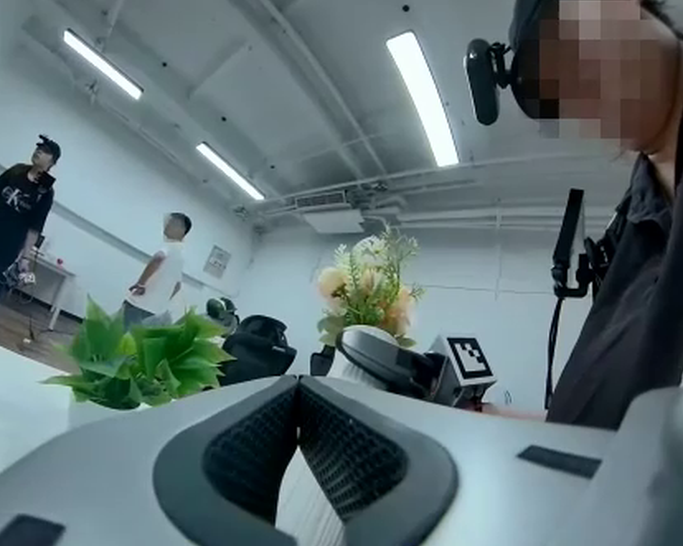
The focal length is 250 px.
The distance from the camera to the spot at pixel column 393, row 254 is 12in.
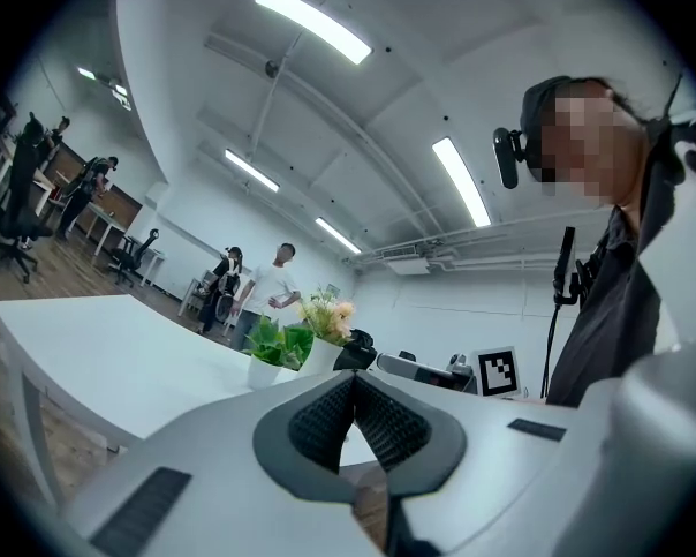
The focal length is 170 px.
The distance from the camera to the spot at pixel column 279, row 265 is 78in.
